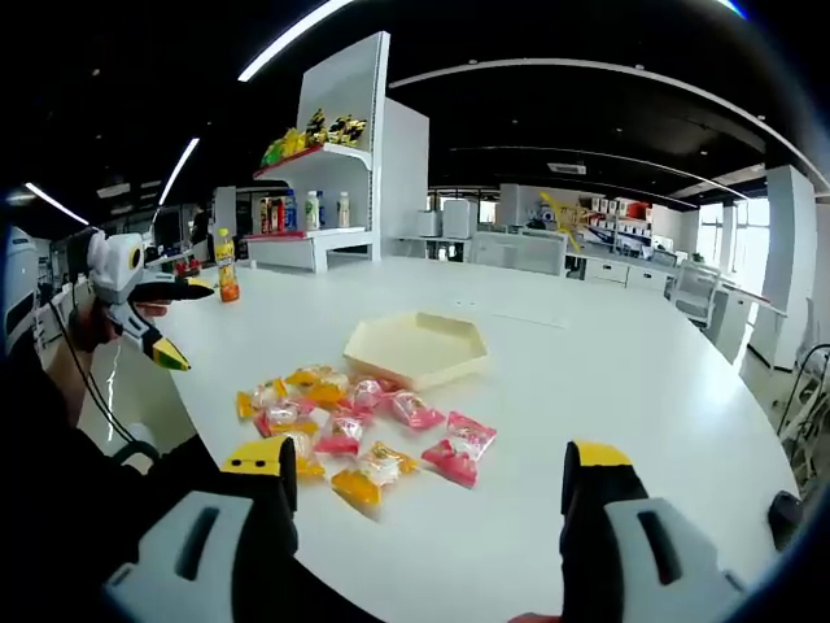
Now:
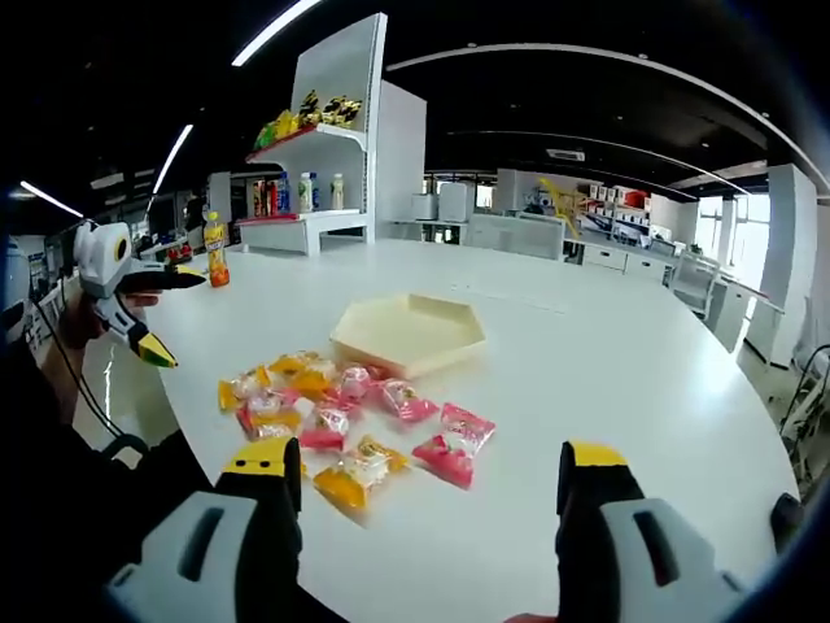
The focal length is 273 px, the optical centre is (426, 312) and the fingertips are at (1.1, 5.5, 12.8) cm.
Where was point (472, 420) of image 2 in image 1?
[475, 426]
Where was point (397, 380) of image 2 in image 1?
[406, 392]
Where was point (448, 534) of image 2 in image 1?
[454, 528]
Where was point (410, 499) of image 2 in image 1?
[419, 497]
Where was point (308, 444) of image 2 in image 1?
[325, 449]
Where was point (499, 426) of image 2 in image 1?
[501, 432]
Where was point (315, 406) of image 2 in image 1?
[331, 415]
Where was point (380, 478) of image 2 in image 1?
[392, 478]
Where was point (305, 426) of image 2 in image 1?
[322, 433]
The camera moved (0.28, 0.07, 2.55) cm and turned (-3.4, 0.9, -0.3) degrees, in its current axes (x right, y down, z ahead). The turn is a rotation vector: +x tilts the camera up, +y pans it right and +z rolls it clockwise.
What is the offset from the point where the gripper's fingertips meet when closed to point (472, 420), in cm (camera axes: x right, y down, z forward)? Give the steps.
In image 1: (475, 426)
Lens distortion: too large to triangulate
Estimated depth ≈ 23.2 cm
Right of the camera ≈ 4.1 cm
Down from the camera ≈ 9.8 cm
Offset = (right, down, depth) - fingertips = (4.1, 9.8, 23.2) - (1.1, 5.5, 12.8) = (3.0, 4.3, 10.4) cm
Is that point where the fingertips would close? no
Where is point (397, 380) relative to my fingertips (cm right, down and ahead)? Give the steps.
In image 1: (406, 392)
Lens distortion: small
Without the rotation = (406, 392) rotated by (3.4, -0.9, 0.3) degrees = (402, 375)
Disparity in x = 402 - 397 = 5 px, too small to triangulate
Estimated depth ≈ 27.1 cm
Right of the camera ≈ -3.0 cm
Down from the camera ≈ 7.0 cm
Offset = (right, down, depth) - fingertips = (-3.0, 7.0, 27.1) - (1.1, 5.5, 12.8) = (-4.1, 1.5, 14.3) cm
Is that point where the fingertips would close? no
